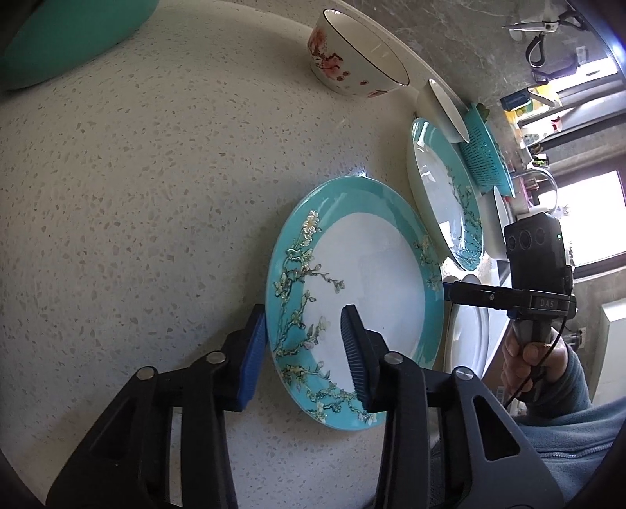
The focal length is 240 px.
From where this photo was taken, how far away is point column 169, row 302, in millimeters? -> Around 101 mm.
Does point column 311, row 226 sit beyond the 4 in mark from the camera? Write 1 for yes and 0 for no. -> 1
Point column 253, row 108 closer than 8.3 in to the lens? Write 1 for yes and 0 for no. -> 1
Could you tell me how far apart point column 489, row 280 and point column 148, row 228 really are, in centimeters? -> My estimate is 54.6 cm.
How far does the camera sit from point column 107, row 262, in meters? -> Approximately 0.086 m.
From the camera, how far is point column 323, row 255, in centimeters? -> The camera is 14.6 cm from point column 323, row 255.
